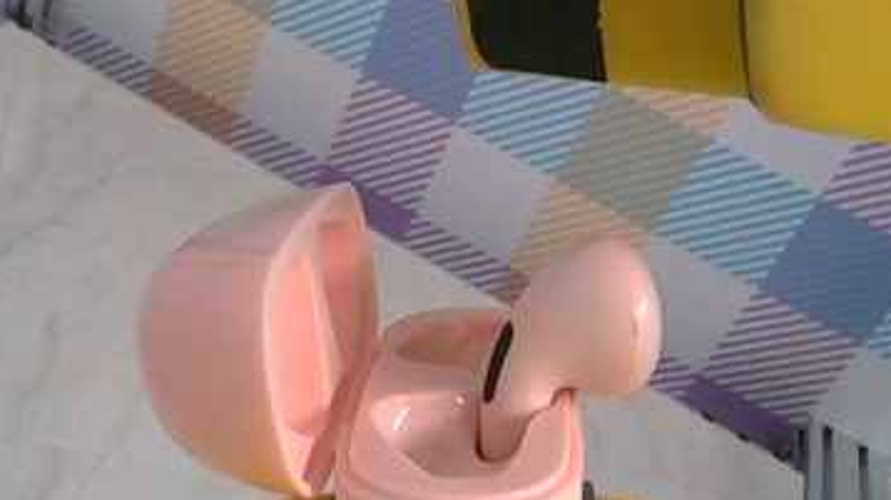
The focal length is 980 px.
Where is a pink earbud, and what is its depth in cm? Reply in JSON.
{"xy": [583, 327], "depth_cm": 8.4}
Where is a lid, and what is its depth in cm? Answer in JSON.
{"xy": [257, 317], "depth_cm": 7.6}
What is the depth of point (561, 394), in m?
0.087
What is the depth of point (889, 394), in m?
0.739
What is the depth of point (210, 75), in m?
0.837
